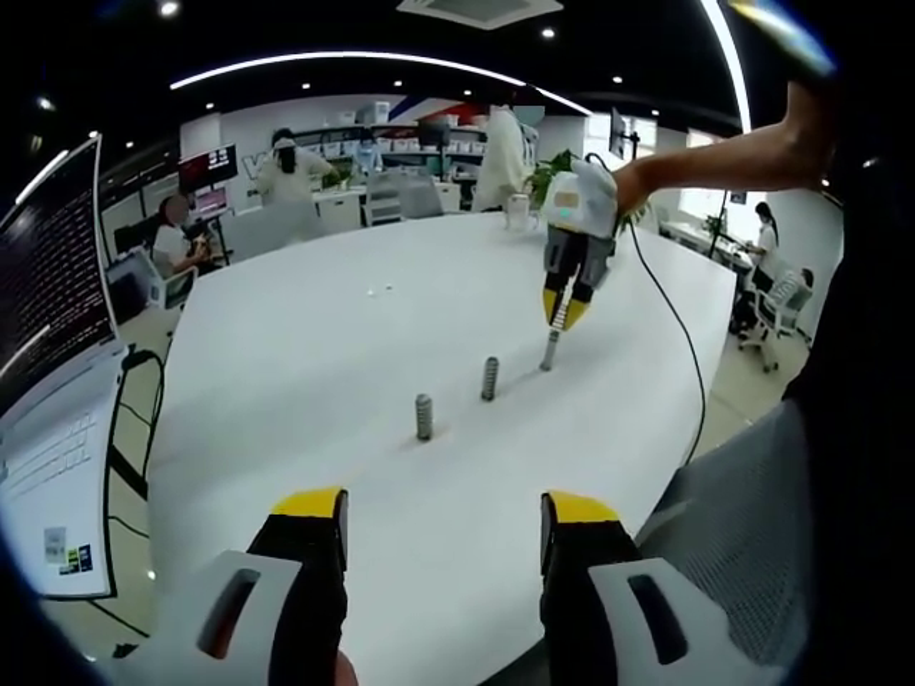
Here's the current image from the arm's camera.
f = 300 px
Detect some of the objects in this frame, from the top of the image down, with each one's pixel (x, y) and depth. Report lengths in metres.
black monitor: [618, 132], 1.448 m
black monitor: [435, 132], 3.325 m
green potted plant: [538, 183], 0.819 m
gray mesh chair: [419, 197], 2.467 m
white office chair: [383, 202], 2.709 m

